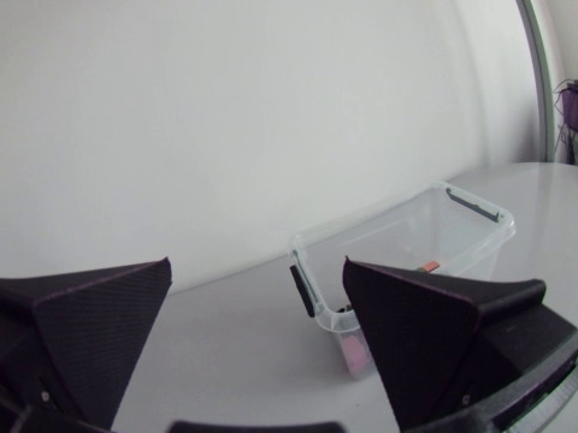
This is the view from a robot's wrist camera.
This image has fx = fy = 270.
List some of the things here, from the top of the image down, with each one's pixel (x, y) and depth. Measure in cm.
1. clear plastic storage box: [443, 229], 38.4 cm
2. pink object: [354, 349], 25.8 cm

